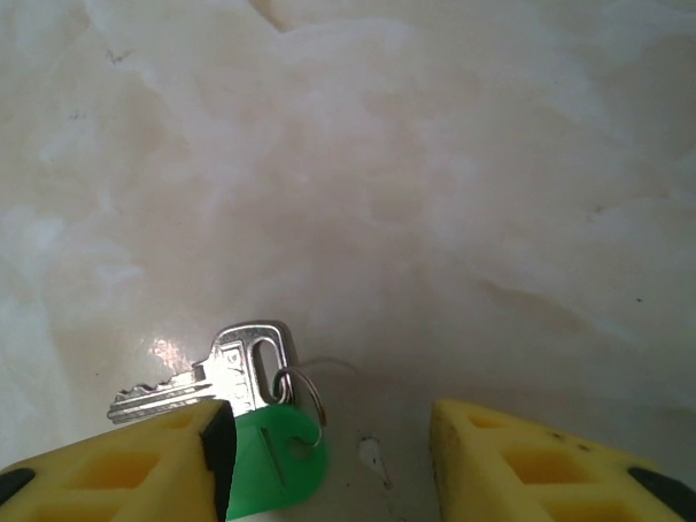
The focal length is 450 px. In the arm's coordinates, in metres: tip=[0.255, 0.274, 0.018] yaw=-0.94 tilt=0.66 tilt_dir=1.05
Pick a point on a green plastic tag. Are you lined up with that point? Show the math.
Green plastic tag: pixel (277, 459)
Going straight down, the gripper lands at: (341, 414)
Error right in the picture ≈ -0.015 m
Error up in the picture ≈ -0.010 m
Picture right, in the arm's axes = (cos(yaw), sin(yaw)) = (cos(-0.94), sin(-0.94)) = (0.590, -0.808)
Picture up, in the arm's axes = (-sin(yaw), cos(yaw)) = (0.808, 0.590)
Move = error right × picture right + error up × picture up = -0.015 × (0.590, -0.808) + (-0.010) × (0.808, 0.590) = (-0.017, 0.006) m
Target = tip + move = (0.255, 0.274) + (-0.017, 0.006) = (0.238, 0.280) m
Distance to move = √((-0.017)² + 0.006²) = 0.018 m
Lined up (within 0.02 m)? 0.018 < 0.02, so yes
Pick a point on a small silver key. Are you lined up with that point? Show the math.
Small silver key: pixel (209, 378)
Going straight down, the gripper lands at: (341, 414)
Error right in the picture ≈ -0.032 m
Error up in the picture ≈ 0.006 m
Picture right, in the arm's axes = (cos(yaw), sin(yaw)) = (cos(-0.94), sin(-0.94)) = (0.590, -0.808)
Picture up, in the arm's axes = (-sin(yaw), cos(yaw)) = (0.808, 0.590)
Move = error right × picture right + error up × picture up = -0.032 × (0.590, -0.808) + 0.006 × (0.808, 0.590) = (-0.014, 0.029) m
Target = tip + move = (0.255, 0.274) + (-0.014, 0.029) = (0.241, 0.303) m
Distance to move = √((-0.014)² + 0.029²) = 0.032 m
Lined up (within 0.02 m)? 0.032 ≥ 0.02, so no
